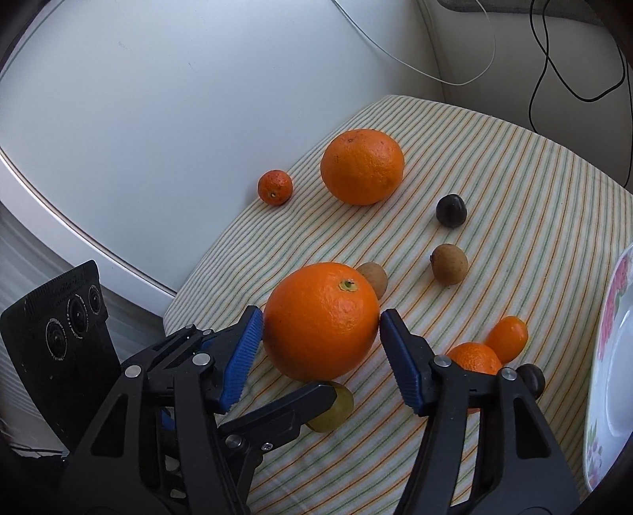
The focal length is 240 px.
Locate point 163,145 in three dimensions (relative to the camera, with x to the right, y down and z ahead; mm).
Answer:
(-149, -101, 185)

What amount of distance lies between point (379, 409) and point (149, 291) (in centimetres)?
27.0

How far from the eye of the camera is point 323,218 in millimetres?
212

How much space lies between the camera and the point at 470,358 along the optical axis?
0.087 meters

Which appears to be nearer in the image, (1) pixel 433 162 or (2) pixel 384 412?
(2) pixel 384 412

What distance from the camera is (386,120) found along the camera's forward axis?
0.251 meters

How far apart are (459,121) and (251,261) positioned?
26.0cm

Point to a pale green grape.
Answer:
[336,408]

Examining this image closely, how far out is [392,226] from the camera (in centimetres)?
17.7

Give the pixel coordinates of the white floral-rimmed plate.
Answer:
(611, 329)

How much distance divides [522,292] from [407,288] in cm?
7.8

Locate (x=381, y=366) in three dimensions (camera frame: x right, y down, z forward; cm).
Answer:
(3.7, 6.8, 12.7)

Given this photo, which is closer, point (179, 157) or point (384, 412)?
point (384, 412)

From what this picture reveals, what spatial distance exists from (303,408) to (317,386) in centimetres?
1.2

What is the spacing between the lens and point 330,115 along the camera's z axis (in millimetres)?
275

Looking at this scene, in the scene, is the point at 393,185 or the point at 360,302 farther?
the point at 393,185

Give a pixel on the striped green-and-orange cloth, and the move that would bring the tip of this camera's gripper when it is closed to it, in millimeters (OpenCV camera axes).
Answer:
[514, 197], offset (147, -76, 5)

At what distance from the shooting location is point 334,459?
0.104 meters

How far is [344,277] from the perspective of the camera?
0.115 m

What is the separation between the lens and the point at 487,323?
0.111 m
